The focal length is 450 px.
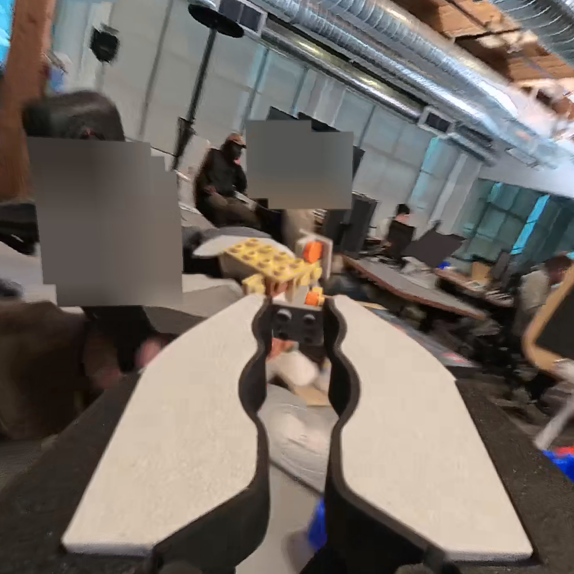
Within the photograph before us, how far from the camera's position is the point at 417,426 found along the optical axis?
0.081 m

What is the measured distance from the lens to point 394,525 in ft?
0.206

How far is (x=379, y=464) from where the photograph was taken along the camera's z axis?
0.073 meters

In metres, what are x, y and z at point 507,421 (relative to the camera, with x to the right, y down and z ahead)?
(0.042, 0.027, 0.082)

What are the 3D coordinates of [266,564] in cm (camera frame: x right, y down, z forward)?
(-1.4, 20.1, 30.4)

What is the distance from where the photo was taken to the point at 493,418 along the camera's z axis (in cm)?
8.3

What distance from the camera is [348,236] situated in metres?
2.304

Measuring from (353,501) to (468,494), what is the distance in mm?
18

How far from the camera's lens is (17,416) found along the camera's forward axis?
28.4 centimetres

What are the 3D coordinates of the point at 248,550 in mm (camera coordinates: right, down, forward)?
(-6, 46, 74)

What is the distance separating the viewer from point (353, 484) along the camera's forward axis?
7.0cm

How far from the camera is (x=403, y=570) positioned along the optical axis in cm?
5.7

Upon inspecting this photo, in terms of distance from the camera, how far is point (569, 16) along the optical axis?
3108 millimetres
